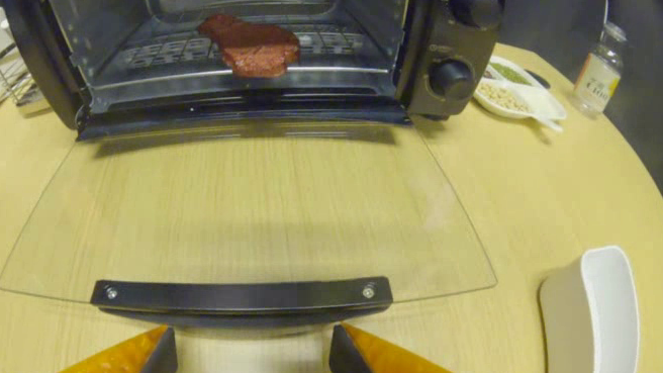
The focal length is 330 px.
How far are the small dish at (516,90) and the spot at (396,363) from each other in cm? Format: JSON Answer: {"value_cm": 38.6}
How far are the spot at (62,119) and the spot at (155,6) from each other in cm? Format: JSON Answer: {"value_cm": 23.7}
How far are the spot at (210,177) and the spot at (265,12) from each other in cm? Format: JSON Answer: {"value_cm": 29.9}
